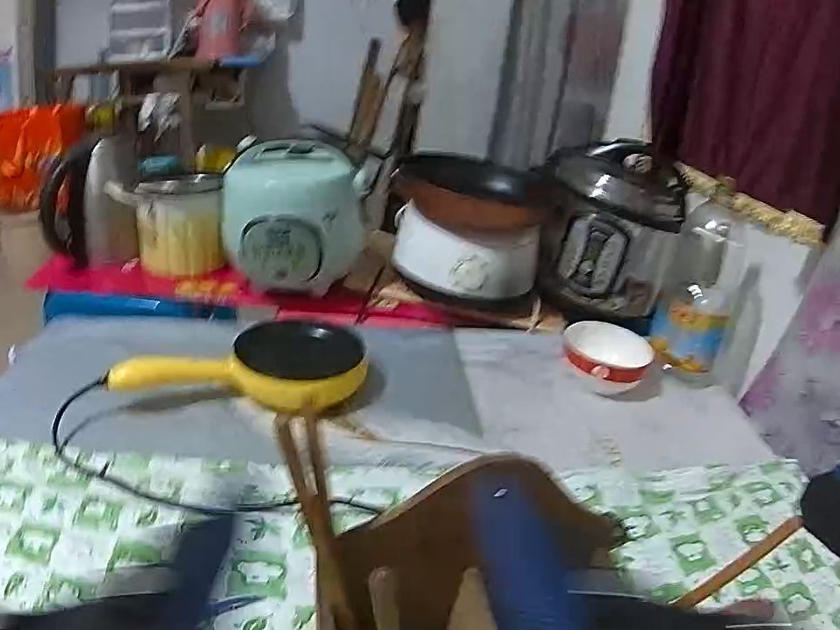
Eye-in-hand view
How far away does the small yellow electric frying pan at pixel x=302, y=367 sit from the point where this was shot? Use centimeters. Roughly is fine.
That's 57 cm.

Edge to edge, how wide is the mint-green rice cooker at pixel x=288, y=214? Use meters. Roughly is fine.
The mint-green rice cooker at pixel x=288, y=214: about 0.21 m.

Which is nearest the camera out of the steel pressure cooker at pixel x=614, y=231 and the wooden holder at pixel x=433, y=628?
The wooden holder is nearer the lens.

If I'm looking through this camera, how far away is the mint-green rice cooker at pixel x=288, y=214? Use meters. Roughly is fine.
0.71 m.

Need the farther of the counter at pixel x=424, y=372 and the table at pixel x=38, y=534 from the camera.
The counter is further.

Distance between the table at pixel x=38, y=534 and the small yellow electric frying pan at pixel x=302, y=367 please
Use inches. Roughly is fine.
Around 13 in.

